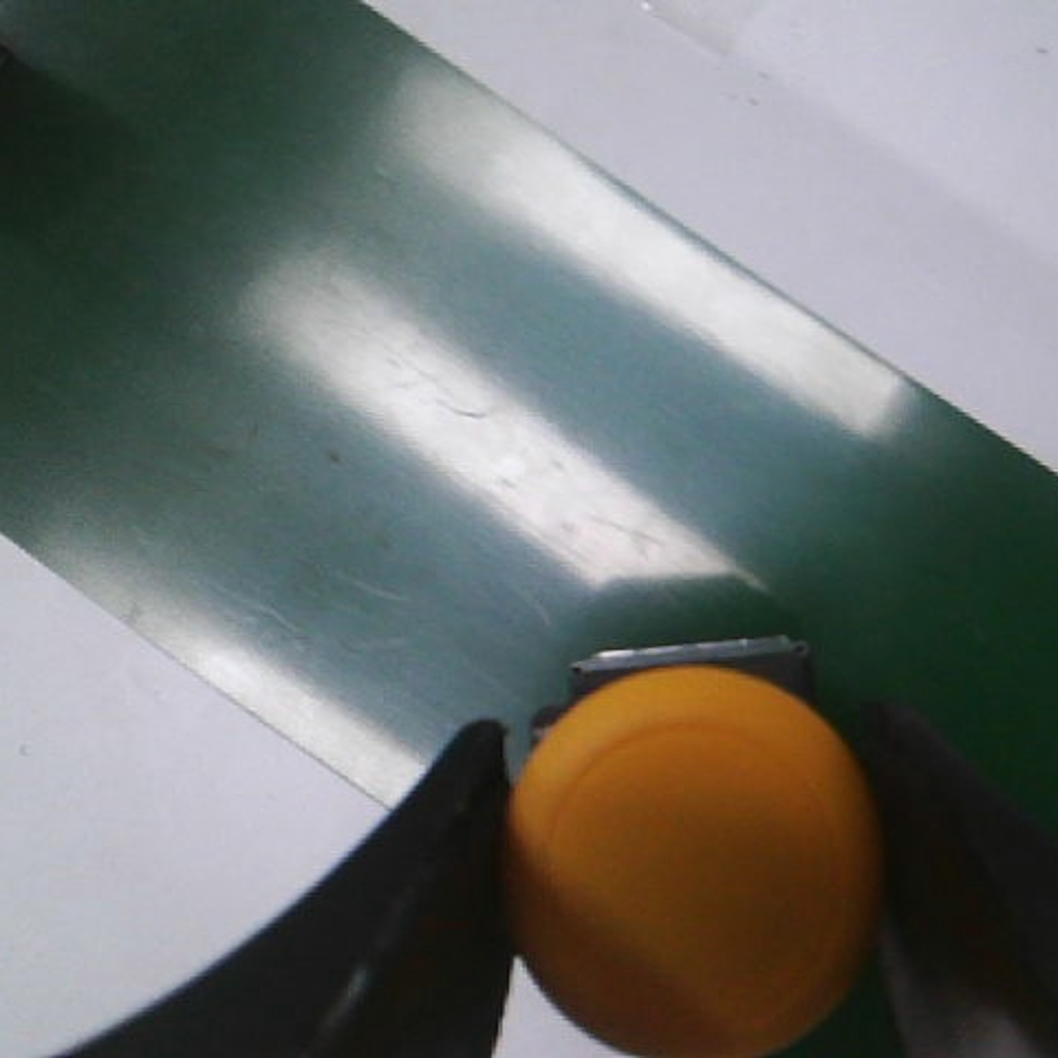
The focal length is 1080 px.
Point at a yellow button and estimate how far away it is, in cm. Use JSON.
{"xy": [691, 869], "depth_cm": 9.8}
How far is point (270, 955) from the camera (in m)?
0.073
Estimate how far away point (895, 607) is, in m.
0.244
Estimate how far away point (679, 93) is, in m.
0.330
